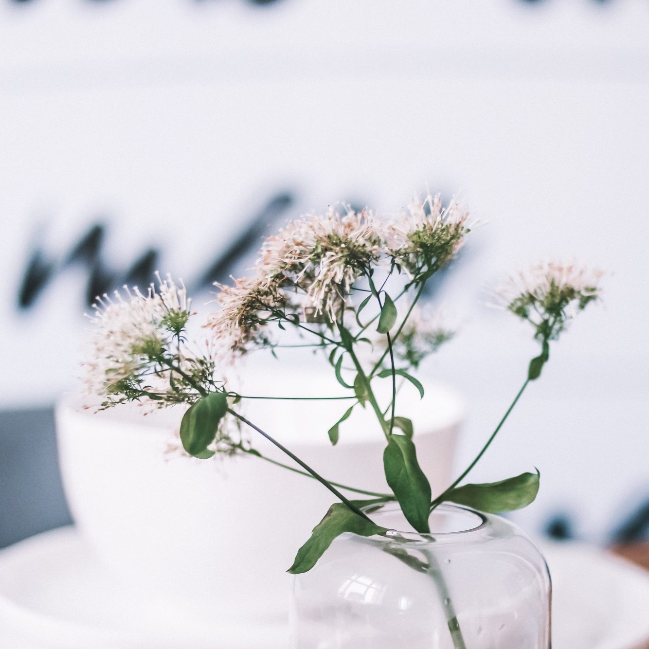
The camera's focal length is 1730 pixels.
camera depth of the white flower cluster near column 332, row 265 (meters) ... 0.49
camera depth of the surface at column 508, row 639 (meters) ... 0.53
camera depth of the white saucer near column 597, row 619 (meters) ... 0.70
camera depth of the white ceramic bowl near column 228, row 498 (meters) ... 0.63
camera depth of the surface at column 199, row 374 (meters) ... 0.50
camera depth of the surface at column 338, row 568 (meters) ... 0.52
